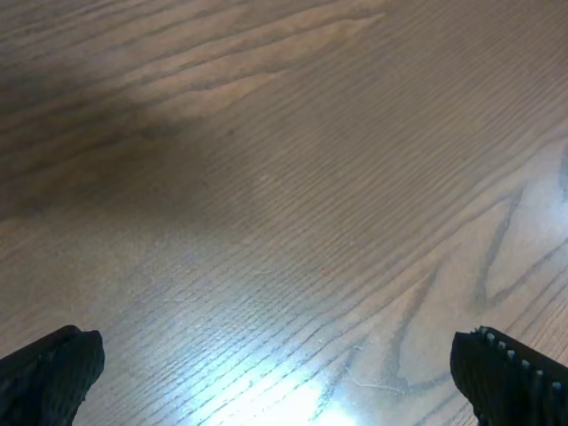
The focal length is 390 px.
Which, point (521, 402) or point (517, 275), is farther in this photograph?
point (517, 275)

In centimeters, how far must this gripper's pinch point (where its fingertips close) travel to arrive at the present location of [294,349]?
16.0

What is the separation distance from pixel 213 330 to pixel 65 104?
158 mm

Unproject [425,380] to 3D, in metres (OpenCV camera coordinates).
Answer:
(0.101, 0.120, 0.274)

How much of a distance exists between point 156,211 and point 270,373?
0.122 metres

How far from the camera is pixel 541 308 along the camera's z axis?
12.52 inches

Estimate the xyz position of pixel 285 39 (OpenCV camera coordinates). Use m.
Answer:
(0.001, -0.123, 0.272)

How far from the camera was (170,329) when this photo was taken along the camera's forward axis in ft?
0.732

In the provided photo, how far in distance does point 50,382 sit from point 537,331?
354 millimetres

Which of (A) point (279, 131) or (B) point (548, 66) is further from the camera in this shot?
(B) point (548, 66)

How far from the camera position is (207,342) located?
229 millimetres

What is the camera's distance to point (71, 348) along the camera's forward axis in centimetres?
8.5

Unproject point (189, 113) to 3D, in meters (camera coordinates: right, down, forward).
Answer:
(-0.060, -0.063, 0.243)

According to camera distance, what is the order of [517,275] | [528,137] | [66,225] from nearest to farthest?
[66,225] < [517,275] < [528,137]

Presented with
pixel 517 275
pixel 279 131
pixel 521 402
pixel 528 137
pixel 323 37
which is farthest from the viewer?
pixel 528 137

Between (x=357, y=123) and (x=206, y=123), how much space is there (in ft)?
0.362

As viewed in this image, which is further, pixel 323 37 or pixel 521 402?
pixel 323 37

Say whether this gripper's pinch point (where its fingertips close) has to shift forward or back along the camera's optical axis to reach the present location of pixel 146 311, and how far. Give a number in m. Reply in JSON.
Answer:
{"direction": "forward", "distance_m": 0.125}

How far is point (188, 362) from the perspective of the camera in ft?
0.736

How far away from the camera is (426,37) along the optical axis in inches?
12.36

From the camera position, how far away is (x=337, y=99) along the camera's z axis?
280 mm

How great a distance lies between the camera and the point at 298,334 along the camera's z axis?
24.8 cm

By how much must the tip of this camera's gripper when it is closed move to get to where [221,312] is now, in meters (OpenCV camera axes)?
(-0.036, 0.027, 0.139)

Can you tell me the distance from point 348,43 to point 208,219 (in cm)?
17.0

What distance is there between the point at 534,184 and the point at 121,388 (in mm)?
353

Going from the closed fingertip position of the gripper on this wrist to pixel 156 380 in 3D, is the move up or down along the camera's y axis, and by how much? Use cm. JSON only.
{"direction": "down", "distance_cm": 6.2}

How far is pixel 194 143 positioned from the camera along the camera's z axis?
0.242 m
